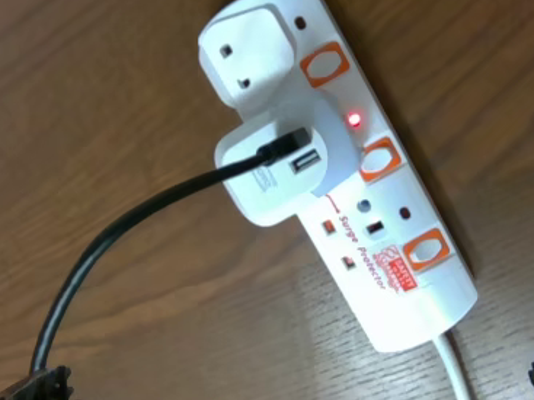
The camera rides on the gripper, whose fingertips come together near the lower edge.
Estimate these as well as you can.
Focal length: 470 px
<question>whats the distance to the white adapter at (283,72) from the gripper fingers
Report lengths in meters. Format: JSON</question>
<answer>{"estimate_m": 0.178}</answer>
